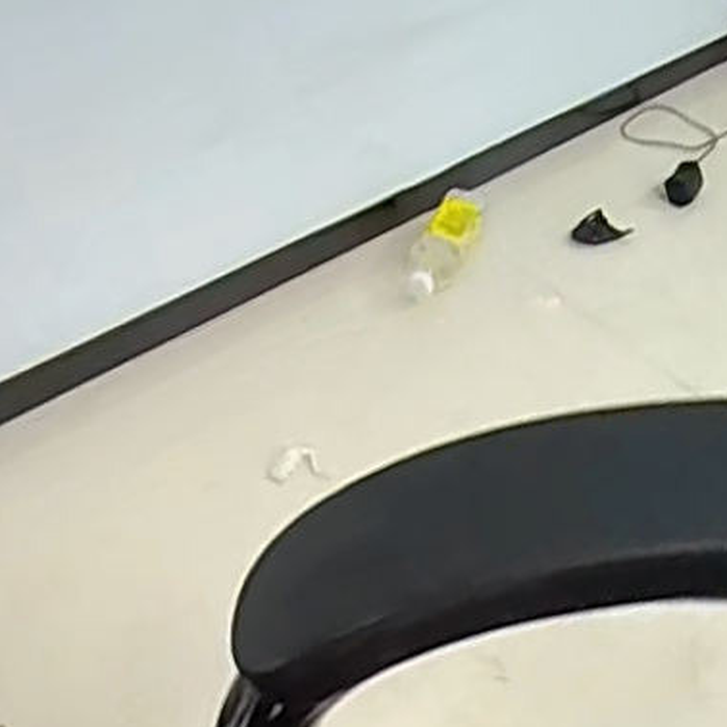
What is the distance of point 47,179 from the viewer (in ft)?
3.094

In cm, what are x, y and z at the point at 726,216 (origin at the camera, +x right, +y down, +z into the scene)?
(47.6, -19.3, 139.9)

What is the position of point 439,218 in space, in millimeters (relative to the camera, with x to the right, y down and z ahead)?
(90, -172, 1281)

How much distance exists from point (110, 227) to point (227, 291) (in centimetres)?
20.0

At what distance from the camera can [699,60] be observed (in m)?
1.549

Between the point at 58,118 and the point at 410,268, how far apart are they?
488 millimetres

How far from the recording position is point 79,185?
3.176ft

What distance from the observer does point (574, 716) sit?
811 mm

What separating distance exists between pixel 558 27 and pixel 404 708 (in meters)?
0.893

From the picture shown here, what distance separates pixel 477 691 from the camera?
81.6 cm

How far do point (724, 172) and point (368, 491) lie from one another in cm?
131.3

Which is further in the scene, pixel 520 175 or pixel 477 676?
pixel 520 175

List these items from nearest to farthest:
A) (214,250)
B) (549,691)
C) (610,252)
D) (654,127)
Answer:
1. (549,691)
2. (214,250)
3. (610,252)
4. (654,127)

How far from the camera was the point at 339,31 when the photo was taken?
110.0cm

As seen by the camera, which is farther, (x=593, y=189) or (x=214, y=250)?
(x=593, y=189)

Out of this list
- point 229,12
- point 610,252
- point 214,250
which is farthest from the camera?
point 610,252

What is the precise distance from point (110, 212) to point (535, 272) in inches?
19.88

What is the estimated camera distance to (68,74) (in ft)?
2.679

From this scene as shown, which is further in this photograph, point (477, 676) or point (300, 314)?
point (300, 314)

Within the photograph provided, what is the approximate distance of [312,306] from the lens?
4.111 ft

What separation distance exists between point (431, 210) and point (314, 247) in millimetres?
161

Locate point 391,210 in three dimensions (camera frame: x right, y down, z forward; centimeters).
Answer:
(3.4, -18.8, 132.9)

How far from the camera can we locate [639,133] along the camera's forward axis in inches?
57.77
